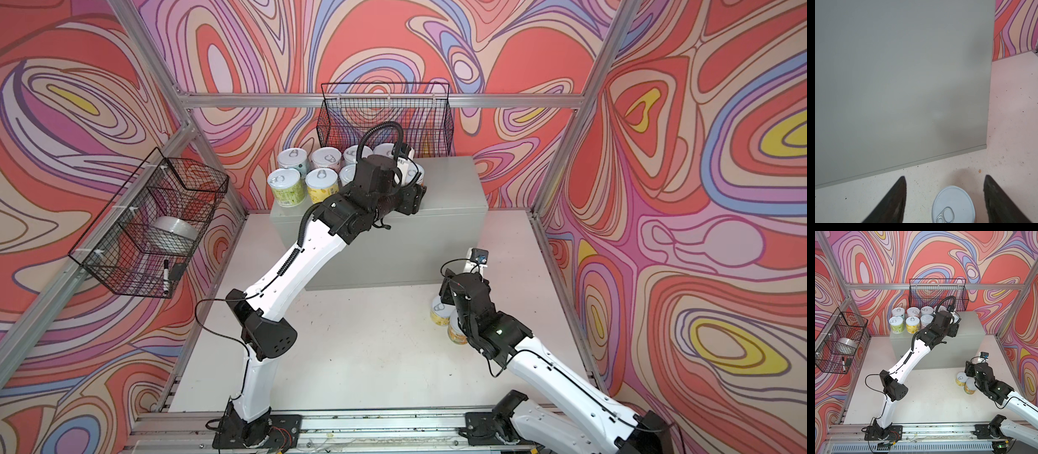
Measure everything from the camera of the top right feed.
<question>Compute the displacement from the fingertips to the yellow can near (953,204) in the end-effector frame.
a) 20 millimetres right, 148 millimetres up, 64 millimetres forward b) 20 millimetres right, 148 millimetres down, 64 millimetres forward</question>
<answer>b)</answer>
